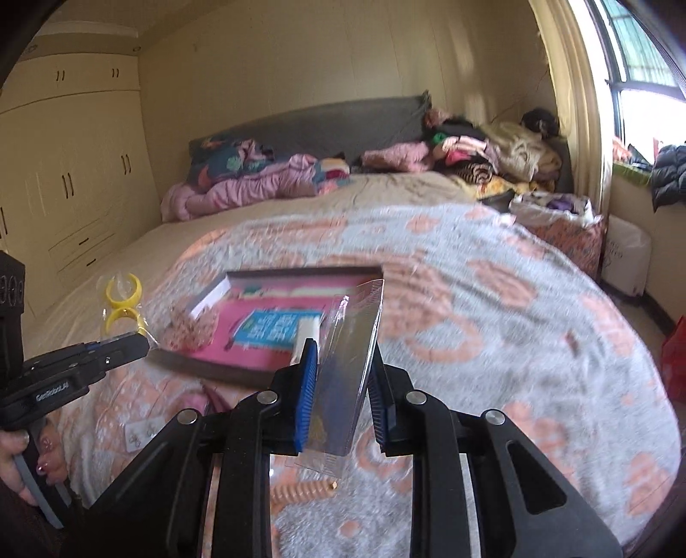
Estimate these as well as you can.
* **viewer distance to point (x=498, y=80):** 153 cm
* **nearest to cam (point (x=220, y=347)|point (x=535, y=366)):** point (x=535, y=366)
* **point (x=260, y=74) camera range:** 175 cm
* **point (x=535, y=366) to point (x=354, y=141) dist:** 201 cm
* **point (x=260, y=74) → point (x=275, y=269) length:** 233 cm
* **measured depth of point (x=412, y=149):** 153 cm
